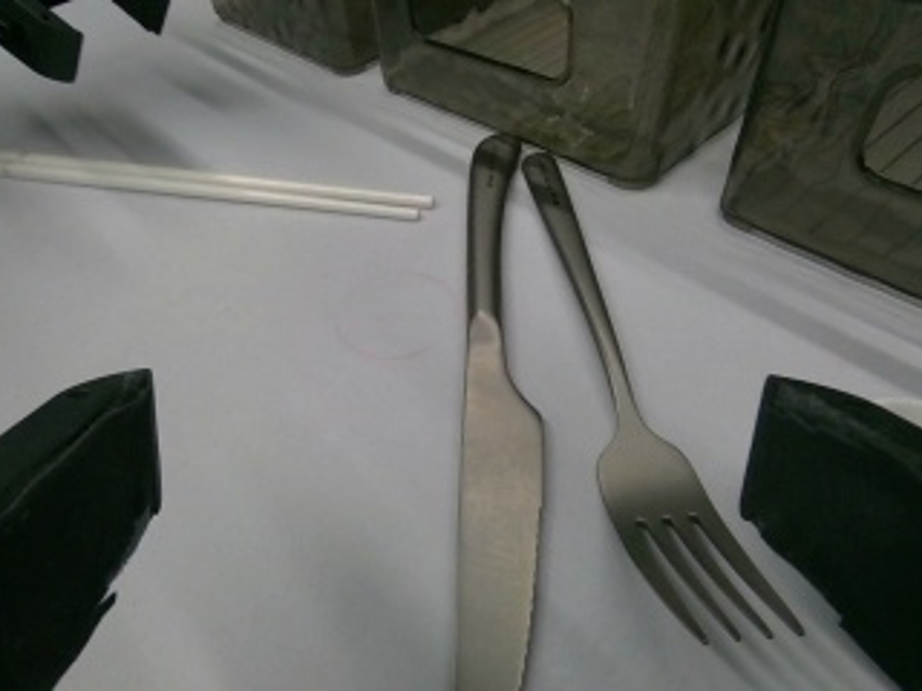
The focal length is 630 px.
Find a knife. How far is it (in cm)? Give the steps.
Pixel: (502, 424)
Edges: (463, 412), (533, 414)
Span in the image = √((533 − 463)² + (414 − 412)²) = 70 px
True span ≈ 1.8 cm
Distance from the camera = focal length × true span ÷ span in the image = 630 × 1.8 ÷ 70 = 16.2 cm
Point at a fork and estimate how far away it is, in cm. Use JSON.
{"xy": [667, 522], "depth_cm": 14.4}
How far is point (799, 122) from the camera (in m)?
0.17
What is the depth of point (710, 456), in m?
0.15
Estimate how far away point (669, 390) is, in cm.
16.7
